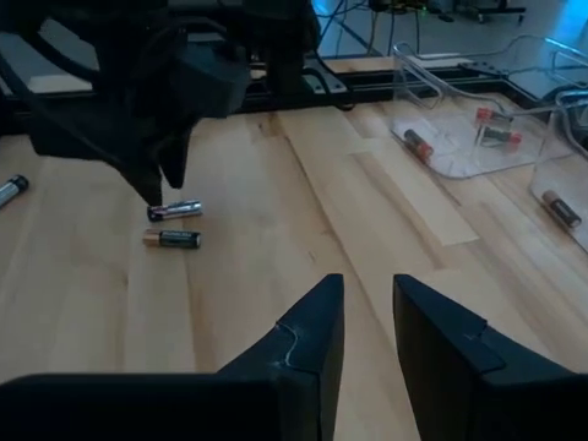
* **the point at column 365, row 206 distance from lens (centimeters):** 41
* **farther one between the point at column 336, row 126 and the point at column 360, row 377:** point at column 336, row 126
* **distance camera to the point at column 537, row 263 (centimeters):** 35
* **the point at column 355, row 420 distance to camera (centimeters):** 25
